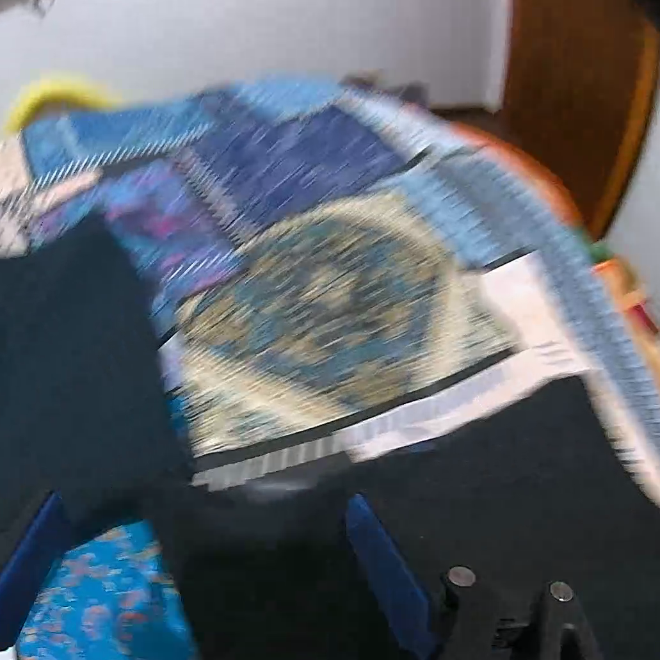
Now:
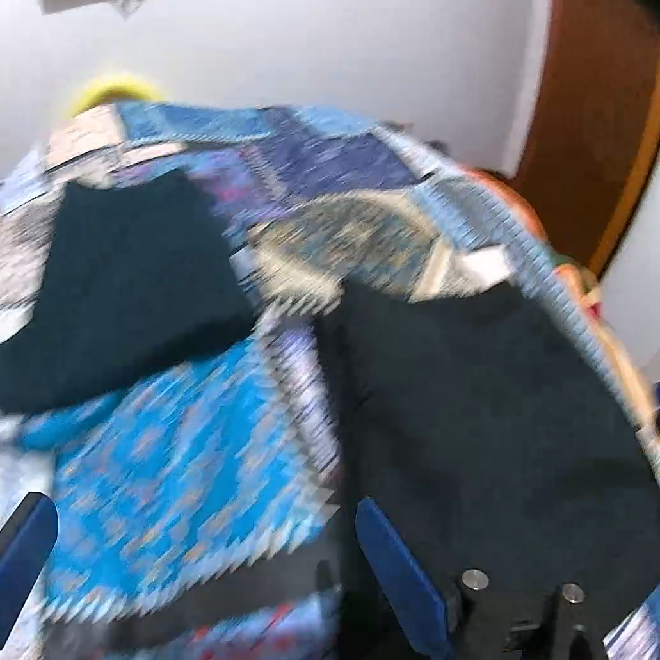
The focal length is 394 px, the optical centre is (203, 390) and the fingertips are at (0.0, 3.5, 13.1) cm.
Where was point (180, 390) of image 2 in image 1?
[119, 560]
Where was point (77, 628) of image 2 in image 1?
out of view
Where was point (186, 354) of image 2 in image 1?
[117, 518]
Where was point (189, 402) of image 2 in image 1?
[129, 580]
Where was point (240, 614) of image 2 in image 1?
out of view
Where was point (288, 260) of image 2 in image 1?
[230, 370]
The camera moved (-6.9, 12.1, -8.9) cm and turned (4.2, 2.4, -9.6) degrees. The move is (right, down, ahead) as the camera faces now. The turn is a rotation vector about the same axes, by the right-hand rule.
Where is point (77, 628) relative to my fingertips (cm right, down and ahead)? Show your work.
In image 1: out of view, so can't triangulate
Depth by eye ≈ 22.6 cm
Right of the camera ≈ -8.8 cm
Down from the camera ≈ 16.6 cm
From the fingertips = (right, down, depth) - fingertips = (-8.8, 16.6, 22.6) - (0.0, 3.5, 13.1) = (-8.8, 13.1, 9.5) cm
Between the fingers? no
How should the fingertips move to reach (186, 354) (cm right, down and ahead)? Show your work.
In image 1: (117, 518)
Lens distortion: small
With the camera's turn undone = (117, 518) rotated by (-4.2, -2.4, 9.6) degrees = (74, 534)
Shift in y = 534 - 354 = 180 px
Pixels from centre = 534 - 390 = 144 px
Depth = (focal length * move down - pixels from centre * move ahead) / shift = (394 * 12.1 - 144 * (-8.9)) / 180 = (4767.4 - (-1281.6)) / 180 = 6049 / 180 = 33.6 cm
Right of the camera = (x - centre x) * depth / focal length = (186 - 203) * 33.6 / 394 = -1.4 cm
Down from the camera = (y - centre y) * depth / focal length = (354 - 390) * 33.6 / 394 = -3.1 cm
From the fingertips = (right, down, depth) - fingertips = (-1.4, -3.1, 33.6) - (0.0, 3.5, 13.1) = (-1.4, -6.6, 20.5) cm
Between the fingers? no
